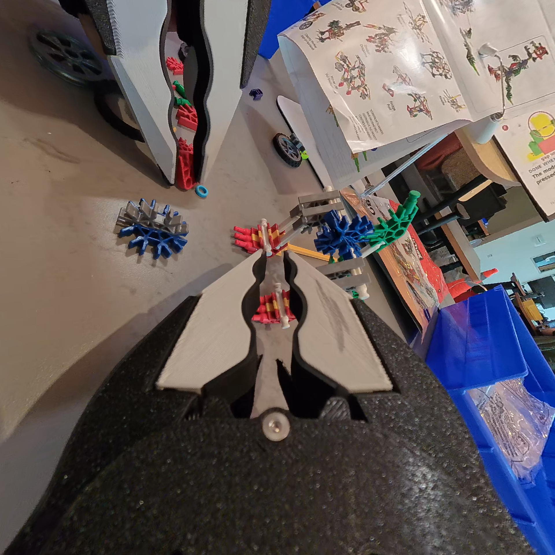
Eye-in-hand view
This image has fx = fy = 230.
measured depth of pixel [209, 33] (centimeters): 12
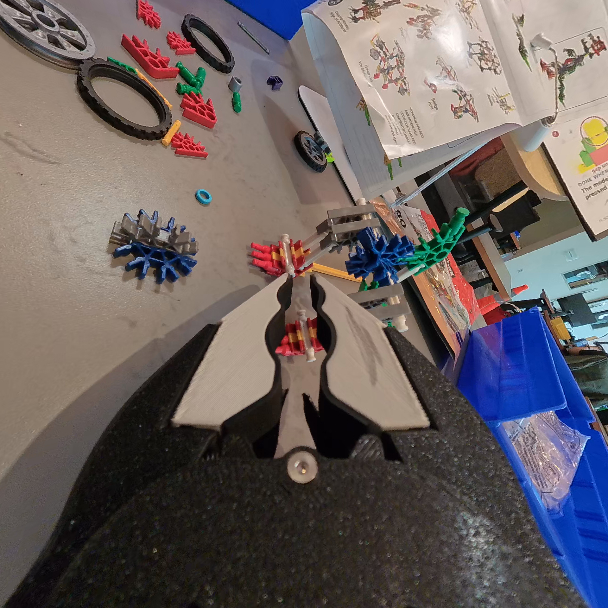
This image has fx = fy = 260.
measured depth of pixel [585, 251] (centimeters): 497
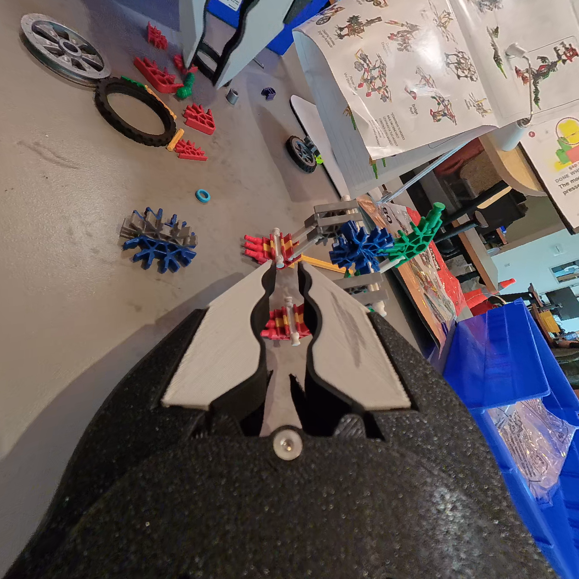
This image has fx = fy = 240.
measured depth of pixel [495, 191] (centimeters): 104
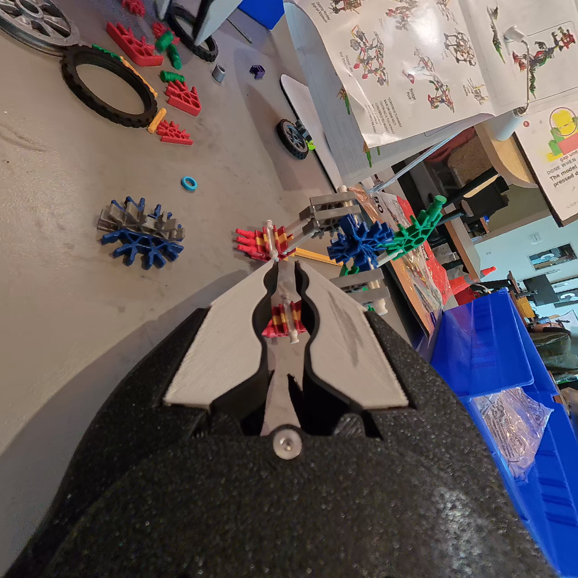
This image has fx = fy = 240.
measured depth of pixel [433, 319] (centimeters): 35
